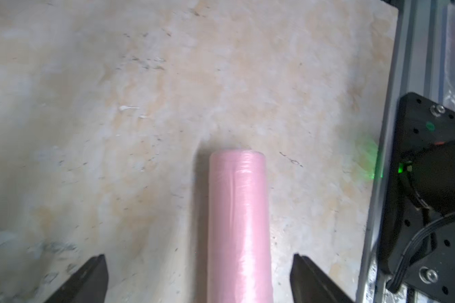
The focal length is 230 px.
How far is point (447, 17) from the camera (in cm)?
33.7
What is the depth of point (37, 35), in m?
0.25
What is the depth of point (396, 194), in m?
0.23
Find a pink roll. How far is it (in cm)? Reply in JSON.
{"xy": [239, 284], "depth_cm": 15.6}
